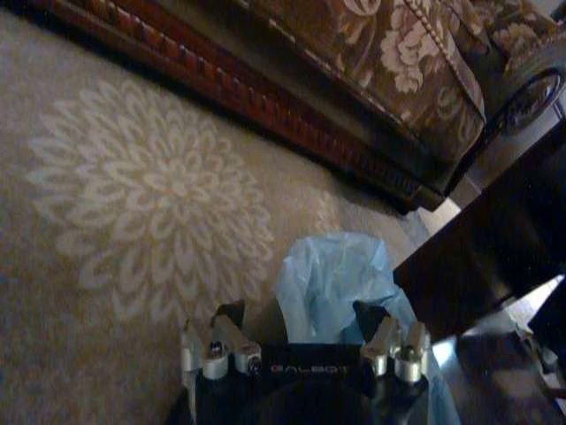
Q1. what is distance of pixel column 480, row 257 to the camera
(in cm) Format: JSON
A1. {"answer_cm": 58}

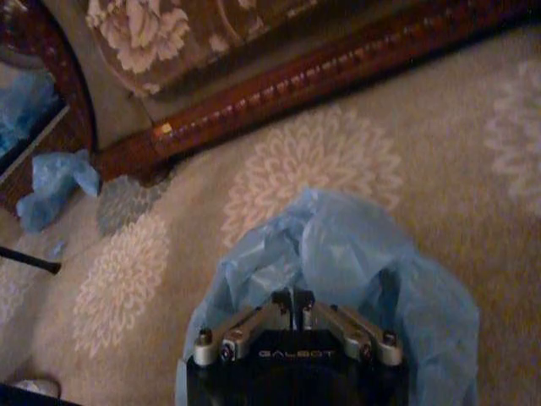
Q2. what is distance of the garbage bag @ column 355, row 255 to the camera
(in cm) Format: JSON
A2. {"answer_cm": 25}

